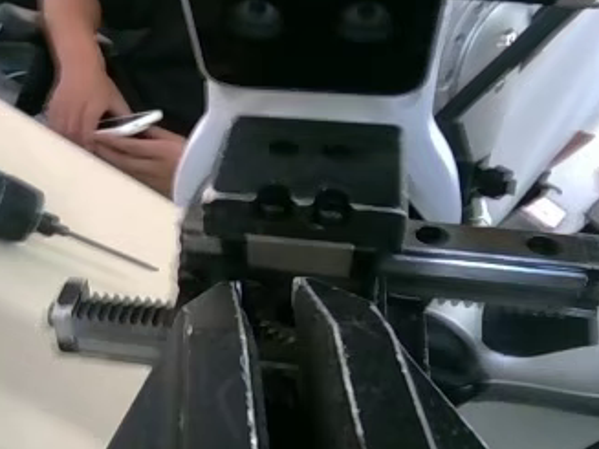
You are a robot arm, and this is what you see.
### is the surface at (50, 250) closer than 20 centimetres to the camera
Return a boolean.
false

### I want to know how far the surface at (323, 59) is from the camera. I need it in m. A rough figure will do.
about 0.13 metres

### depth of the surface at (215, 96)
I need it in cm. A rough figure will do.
about 14 centimetres

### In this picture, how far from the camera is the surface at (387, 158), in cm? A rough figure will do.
about 14 centimetres

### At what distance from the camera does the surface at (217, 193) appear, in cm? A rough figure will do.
about 13 centimetres

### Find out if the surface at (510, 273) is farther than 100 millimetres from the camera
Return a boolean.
true

